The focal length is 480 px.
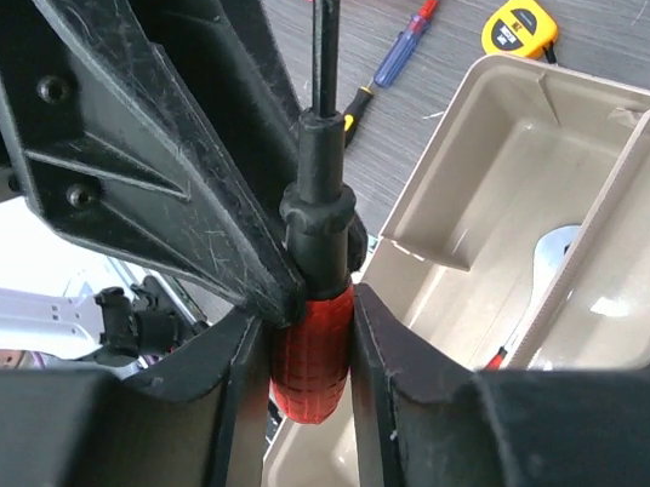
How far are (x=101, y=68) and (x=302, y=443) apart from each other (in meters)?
0.42

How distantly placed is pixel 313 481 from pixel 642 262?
0.35 metres

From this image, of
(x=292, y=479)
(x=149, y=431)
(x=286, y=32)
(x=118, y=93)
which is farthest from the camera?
(x=286, y=32)

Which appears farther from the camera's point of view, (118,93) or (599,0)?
(599,0)

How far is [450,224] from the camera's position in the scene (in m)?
0.44

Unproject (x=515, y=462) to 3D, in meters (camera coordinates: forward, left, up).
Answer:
(0.031, -0.012, -0.014)

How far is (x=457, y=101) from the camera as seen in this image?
14.41 inches

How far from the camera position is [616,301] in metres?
0.27

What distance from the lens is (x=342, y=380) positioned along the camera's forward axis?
0.13 meters

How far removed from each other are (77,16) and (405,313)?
1.353 ft

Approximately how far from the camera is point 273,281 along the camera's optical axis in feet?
0.34

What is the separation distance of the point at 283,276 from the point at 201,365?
29 millimetres

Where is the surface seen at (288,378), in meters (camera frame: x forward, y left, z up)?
(0.124, 0.010, -0.035)

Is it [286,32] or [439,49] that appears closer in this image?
[439,49]

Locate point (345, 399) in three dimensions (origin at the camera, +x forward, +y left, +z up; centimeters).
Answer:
(47.4, -2.0, -15.4)

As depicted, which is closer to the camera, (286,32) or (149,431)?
(149,431)

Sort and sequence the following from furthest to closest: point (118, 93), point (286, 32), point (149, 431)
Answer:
point (286, 32), point (118, 93), point (149, 431)

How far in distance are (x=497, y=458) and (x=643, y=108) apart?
344 mm

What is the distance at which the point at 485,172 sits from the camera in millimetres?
441

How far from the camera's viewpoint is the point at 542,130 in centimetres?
42.2

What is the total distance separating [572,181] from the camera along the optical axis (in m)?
0.41

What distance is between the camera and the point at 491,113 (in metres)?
0.40

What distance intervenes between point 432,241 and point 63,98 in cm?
36.0
